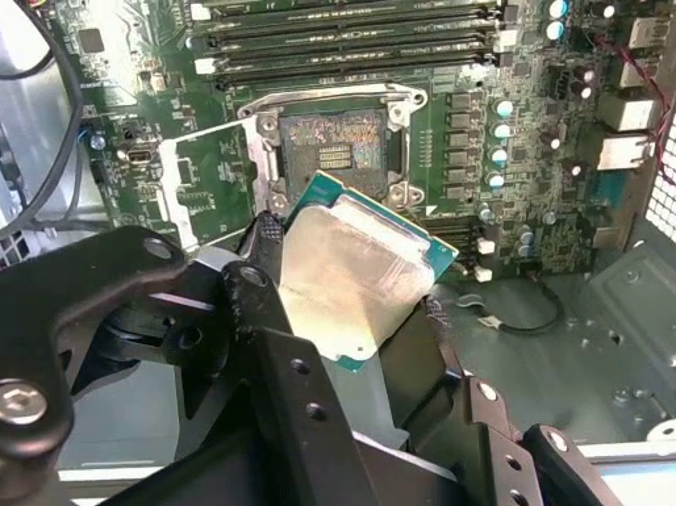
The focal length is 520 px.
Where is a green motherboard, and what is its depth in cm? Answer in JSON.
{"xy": [446, 108], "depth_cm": 28.2}
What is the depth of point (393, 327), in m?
0.152
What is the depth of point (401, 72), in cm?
27.2
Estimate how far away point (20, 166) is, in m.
0.318
